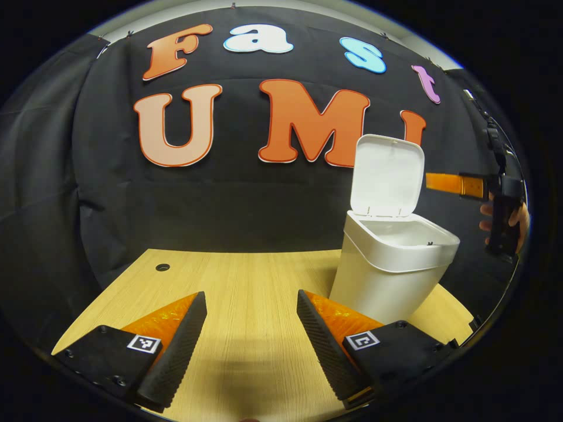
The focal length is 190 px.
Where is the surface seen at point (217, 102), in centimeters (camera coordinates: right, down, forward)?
(-17.5, -37.5, 45.5)

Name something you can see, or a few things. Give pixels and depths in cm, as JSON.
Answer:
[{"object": "white desktop bin", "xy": [389, 275], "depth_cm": 24.9}, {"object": "light wooden table", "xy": [236, 281], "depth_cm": 52.7}]

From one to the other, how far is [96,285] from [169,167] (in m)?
0.632

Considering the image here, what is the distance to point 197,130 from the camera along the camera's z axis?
483mm

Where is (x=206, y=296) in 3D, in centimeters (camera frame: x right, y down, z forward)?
(-19.9, 27.4, 44.1)

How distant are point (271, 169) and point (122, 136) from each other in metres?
0.548

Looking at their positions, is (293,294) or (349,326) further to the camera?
(293,294)

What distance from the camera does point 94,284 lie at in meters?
0.401

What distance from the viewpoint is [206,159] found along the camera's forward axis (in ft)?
1.723

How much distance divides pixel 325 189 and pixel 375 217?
256 millimetres

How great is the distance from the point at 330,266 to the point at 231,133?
60.1 centimetres

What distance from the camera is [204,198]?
0.577m

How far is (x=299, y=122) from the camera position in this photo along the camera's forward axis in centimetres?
50.9

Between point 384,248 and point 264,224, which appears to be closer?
point 384,248

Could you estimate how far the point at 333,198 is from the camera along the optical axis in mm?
646

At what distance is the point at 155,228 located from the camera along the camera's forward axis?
1.934ft

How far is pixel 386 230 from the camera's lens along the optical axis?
0.401 metres
